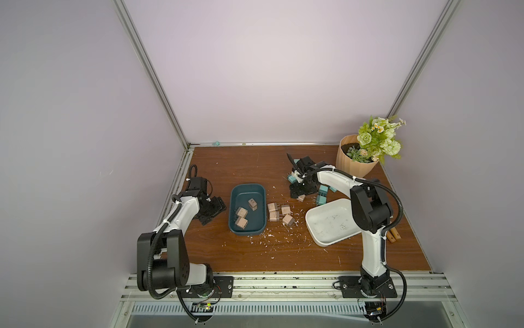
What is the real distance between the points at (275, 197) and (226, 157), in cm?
39.8
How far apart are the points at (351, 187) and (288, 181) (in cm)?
50.6
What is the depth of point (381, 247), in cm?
58.7
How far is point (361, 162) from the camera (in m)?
0.916
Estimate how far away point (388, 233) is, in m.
0.861
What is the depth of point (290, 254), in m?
0.824
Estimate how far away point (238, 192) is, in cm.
98.5
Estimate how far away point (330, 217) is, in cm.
92.8
